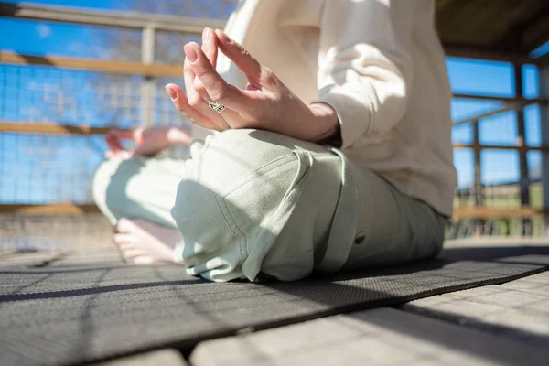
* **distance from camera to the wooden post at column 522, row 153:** 4.50 m
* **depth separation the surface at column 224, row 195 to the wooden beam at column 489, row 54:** 2.70 m
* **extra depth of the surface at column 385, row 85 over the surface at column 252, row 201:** 0.28 m
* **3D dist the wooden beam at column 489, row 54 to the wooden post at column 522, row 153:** 0.86 m
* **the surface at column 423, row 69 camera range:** 1.98 m
